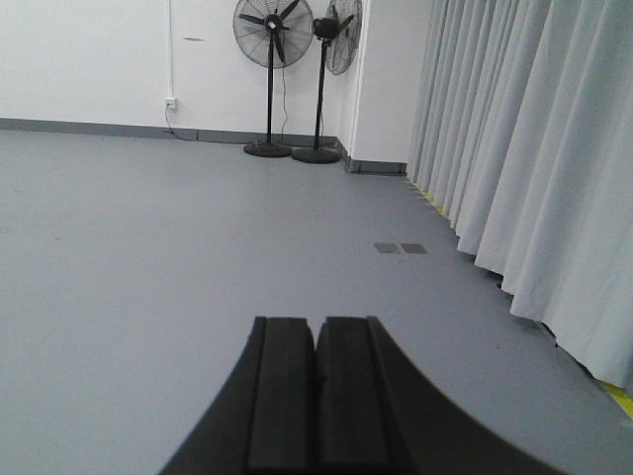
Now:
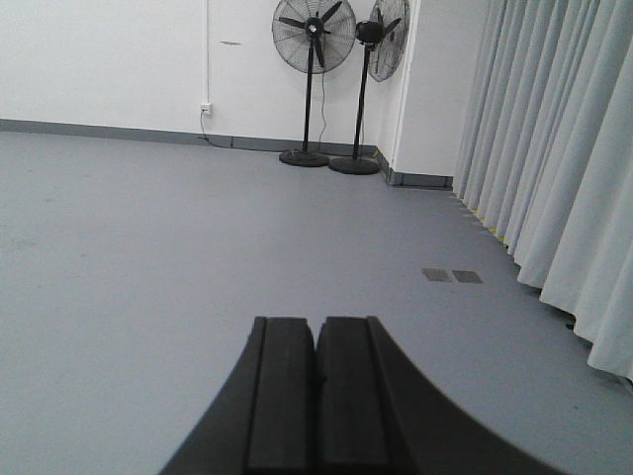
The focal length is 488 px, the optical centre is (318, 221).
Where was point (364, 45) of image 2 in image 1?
[321, 40]
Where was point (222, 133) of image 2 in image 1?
[187, 126]
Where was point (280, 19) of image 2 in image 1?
[240, 16]
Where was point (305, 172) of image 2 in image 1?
[268, 162]
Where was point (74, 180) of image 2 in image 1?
[43, 172]
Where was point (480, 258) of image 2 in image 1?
[427, 233]
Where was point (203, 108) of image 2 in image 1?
[168, 102]
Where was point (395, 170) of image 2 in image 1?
[353, 158]
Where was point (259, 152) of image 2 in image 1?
[224, 144]
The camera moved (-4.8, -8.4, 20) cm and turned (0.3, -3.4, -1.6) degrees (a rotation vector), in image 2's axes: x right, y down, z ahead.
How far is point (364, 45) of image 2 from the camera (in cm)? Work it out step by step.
In image 1: (321, 40)
Lens distortion: small
Corrected for the turn = (321, 40) rotated by (-0.3, 3.4, 1.6) degrees = (355, 43)
Disparity in x = 355 - 364 = -9 px, too small to triangulate
Estimated depth ≈ 342.5 cm
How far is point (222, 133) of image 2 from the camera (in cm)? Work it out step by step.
In image 1: (187, 126)
Lens distortion: small
Corrected for the turn = (187, 126) rotated by (-0.3, 3.4, 1.6) degrees = (220, 127)
Disparity in y = 127 - 133 = -6 px, too small to triangulate
Estimated depth ≈ 395.1 cm
